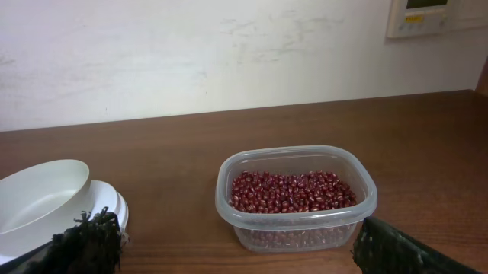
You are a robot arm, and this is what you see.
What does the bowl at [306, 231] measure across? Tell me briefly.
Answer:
About 6.1 inches.
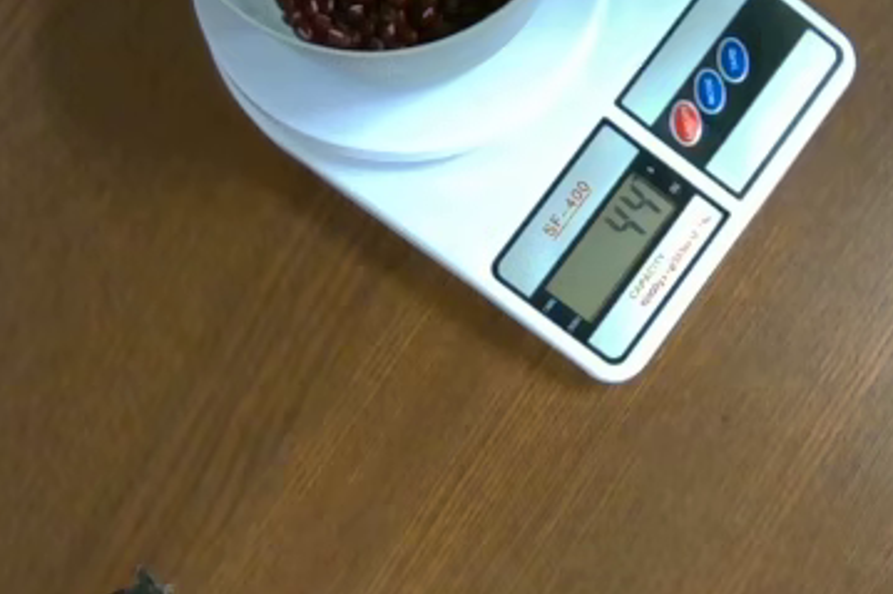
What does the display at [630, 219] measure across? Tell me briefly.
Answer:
About 0.8 inches.
